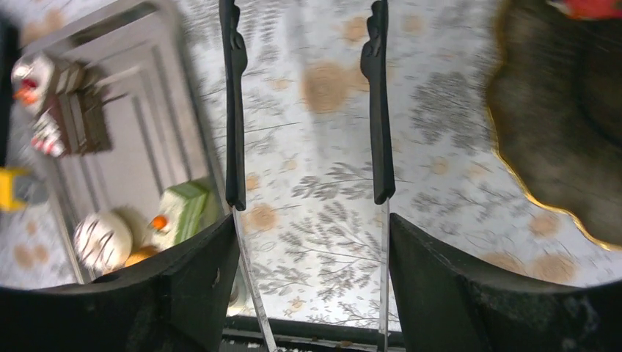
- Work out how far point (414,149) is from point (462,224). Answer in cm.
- About 7.6 cm.
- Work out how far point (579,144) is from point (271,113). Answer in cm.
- About 24.8 cm.
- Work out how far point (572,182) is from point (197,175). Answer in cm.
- About 32.9 cm.
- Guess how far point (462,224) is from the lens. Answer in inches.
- About 10.6 in.
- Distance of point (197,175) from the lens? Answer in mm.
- About 339 mm.
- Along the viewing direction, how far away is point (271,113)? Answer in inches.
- About 11.9 in.
